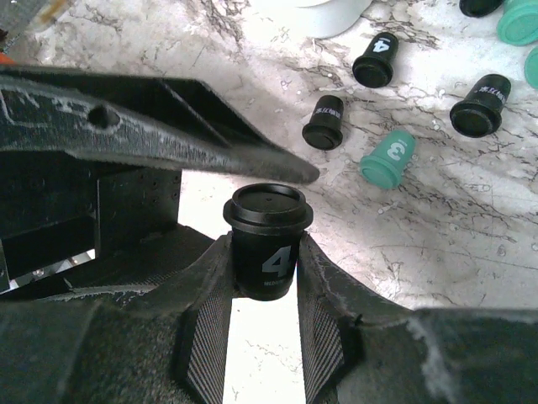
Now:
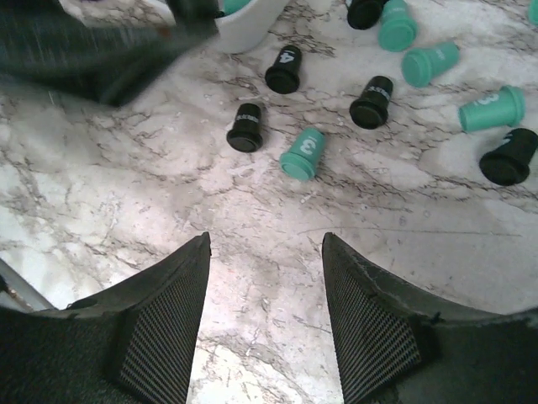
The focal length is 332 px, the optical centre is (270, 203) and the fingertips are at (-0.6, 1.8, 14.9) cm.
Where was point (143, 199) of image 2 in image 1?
[206, 188]
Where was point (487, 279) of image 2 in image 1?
out of view
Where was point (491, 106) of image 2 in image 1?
out of view
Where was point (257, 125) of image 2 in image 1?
[338, 121]
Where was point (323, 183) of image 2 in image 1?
[406, 194]
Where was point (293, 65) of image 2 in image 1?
[388, 55]
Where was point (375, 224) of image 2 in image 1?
[465, 249]
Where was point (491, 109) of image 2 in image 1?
out of view
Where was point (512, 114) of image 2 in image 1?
out of view
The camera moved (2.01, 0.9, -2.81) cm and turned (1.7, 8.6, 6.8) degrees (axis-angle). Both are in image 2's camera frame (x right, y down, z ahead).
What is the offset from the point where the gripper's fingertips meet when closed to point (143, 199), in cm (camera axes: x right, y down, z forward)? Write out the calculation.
Same point in image 1: (206, 188)
Lens distortion: small
With the camera's turn undone = (206, 188) rotated by (-1.7, -8.6, -6.8) degrees = (152, 208)
Shift in x = 152 − 143 = 9 px, too small to triangulate
Depth by eye ≈ 35.4 cm
Right of the camera ≈ -13.7 cm
Down from the camera ≈ -0.4 cm
Offset = (right, down, depth) − fingertips = (-13.7, -0.4, 35.4) − (-0.6, 1.8, 14.9) = (-13.1, -2.2, 20.5) cm
Between the fingers? no
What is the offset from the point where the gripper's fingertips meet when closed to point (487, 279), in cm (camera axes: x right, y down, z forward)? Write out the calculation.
Same point in image 1: out of view, so can't triangulate
Depth by eye ≈ 27.2 cm
Right of the camera ≈ 18.1 cm
Down from the camera ≈ 6.3 cm
Offset = (right, down, depth) − fingertips = (18.1, 6.3, 27.2) − (-0.6, 1.8, 14.9) = (18.7, 4.5, 12.3) cm
Between the fingers? no
